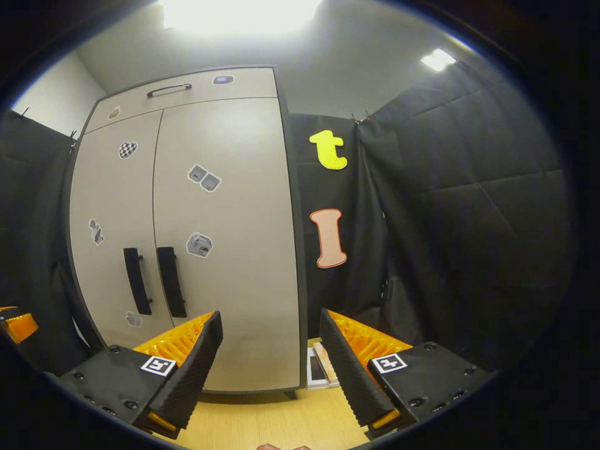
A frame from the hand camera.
Question: Depth check: which is nearer the camera, the spot at <255, 339> or the spot at <374, 157>?
Answer: spot at <255, 339>

Question: Depth check: which is nearer the camera, the spot at <227, 267> or the spot at <361, 309>?
Answer: spot at <227, 267>

Question: Depth check: which is nearer the camera, the spot at <228, 104> or the spot at <167, 355>?
Answer: spot at <167, 355>

Question: Let me know the depth of the spot at <198, 309>. Measure in centimetres. Leave out the unit.
Answer: 30.5

